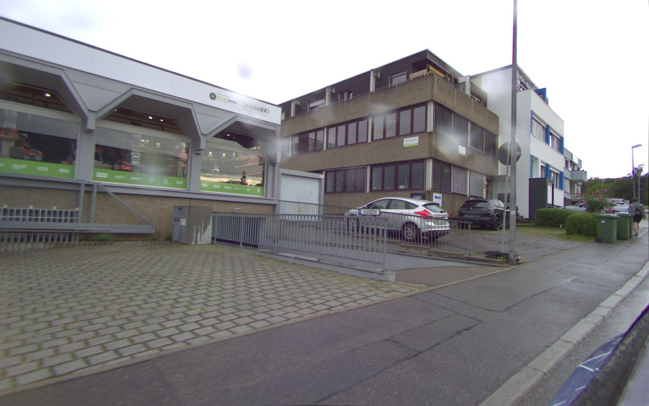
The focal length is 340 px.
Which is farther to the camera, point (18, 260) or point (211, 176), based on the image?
point (211, 176)

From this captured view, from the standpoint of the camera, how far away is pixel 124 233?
1157 cm

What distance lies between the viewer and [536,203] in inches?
946

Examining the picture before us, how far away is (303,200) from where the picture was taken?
17.0m

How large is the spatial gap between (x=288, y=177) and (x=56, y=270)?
10699 millimetres

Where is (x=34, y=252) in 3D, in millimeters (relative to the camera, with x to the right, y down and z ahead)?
(-7415, 1337, 8722)

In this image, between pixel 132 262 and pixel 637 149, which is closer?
pixel 132 262

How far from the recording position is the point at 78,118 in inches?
429

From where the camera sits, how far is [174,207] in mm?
11912

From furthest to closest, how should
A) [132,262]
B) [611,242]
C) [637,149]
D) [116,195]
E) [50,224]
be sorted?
[637,149] → [611,242] → [116,195] → [50,224] → [132,262]

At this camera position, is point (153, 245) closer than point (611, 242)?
Yes

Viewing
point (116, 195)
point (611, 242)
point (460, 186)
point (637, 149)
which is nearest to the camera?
point (116, 195)

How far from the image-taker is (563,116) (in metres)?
30.8

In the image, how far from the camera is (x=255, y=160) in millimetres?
16505

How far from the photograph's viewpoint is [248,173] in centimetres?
1659

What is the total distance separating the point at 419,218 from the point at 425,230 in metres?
0.49

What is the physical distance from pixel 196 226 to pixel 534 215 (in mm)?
23438

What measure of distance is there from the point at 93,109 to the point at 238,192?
19.7ft

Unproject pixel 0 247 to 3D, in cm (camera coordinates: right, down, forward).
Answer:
(-853, 123, 894)

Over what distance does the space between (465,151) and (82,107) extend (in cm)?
2016

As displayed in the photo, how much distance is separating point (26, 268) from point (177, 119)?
24.5 feet

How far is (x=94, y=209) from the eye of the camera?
10890 millimetres

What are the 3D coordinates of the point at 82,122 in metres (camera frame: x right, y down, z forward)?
(-7.61, -2.37, 10.76)
